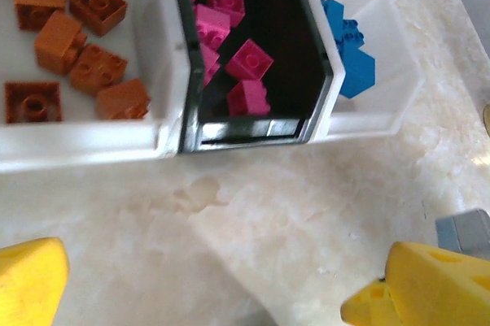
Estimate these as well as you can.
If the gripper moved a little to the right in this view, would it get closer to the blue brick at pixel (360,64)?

yes

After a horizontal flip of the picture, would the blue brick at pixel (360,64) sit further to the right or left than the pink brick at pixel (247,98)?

left

